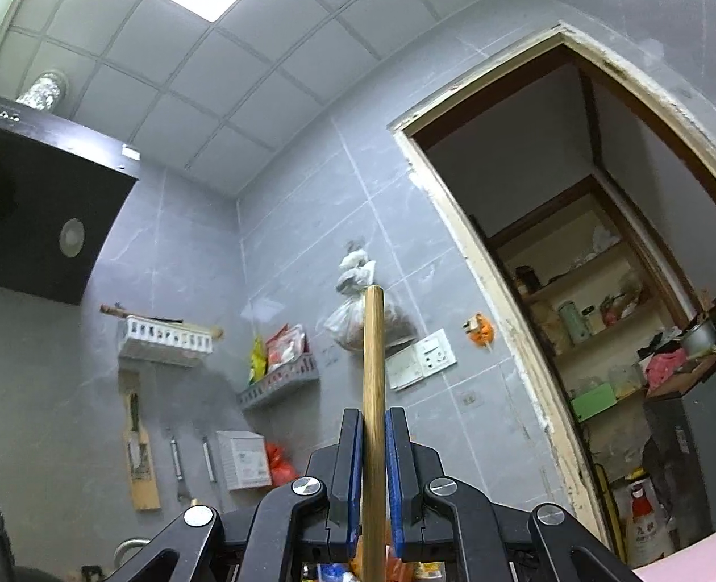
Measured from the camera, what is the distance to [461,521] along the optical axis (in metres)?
0.062

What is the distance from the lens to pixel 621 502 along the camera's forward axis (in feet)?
3.578

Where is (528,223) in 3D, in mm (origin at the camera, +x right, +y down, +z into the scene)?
(1041, -441, 1957)

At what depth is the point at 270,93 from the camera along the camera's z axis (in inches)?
46.40

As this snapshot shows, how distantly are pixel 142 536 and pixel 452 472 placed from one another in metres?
0.722

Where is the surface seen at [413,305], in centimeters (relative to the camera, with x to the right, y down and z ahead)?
(13.5, 3.4, 84.6)

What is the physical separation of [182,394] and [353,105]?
1.159m

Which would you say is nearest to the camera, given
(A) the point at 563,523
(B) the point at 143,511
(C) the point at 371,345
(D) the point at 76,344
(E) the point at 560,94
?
(A) the point at 563,523

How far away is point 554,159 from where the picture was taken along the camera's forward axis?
1.769 meters

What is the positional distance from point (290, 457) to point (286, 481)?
0.376ft

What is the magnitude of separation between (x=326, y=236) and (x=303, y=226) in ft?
0.422

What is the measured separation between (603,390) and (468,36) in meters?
1.695

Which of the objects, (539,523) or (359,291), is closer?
(539,523)

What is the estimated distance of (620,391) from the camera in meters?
1.396

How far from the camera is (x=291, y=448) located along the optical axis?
0.960 m

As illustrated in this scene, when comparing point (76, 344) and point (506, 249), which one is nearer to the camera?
point (76, 344)

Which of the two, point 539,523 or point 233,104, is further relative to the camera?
point 233,104

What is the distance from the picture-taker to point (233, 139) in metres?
1.302

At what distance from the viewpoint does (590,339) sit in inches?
62.54

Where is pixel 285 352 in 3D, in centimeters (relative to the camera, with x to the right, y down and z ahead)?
(-20.0, 16.7, 93.7)

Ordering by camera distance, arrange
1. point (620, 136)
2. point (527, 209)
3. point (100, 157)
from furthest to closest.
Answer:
point (527, 209) → point (620, 136) → point (100, 157)

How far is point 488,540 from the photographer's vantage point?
2.15 inches

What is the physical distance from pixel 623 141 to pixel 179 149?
6.302 ft
